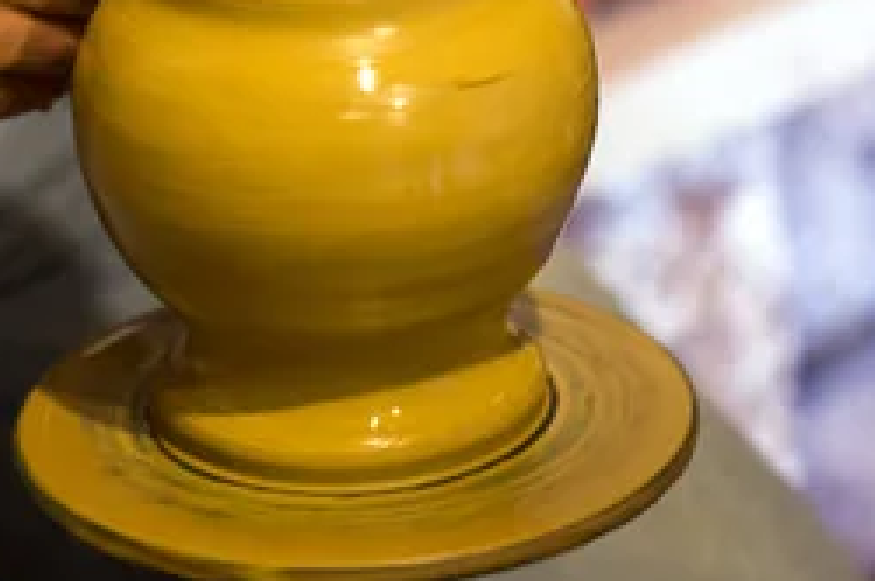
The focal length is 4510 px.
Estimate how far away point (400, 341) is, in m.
1.18
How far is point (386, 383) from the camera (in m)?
1.19
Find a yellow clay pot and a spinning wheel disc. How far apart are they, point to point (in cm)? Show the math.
Yellow clay pot: at (341, 176), depth ≈ 114.4 cm
Spinning wheel disc: at (383, 526), depth ≈ 116.7 cm
Offset in the image plane ≈ 9.2 cm
Depth offset = 116.7 - 114.4 = 2.3 cm
Total distance = √(offset in the image plane² + depth offset²) = √(9.2² + 2.3²) = 9.5 cm
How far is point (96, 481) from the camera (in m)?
1.20
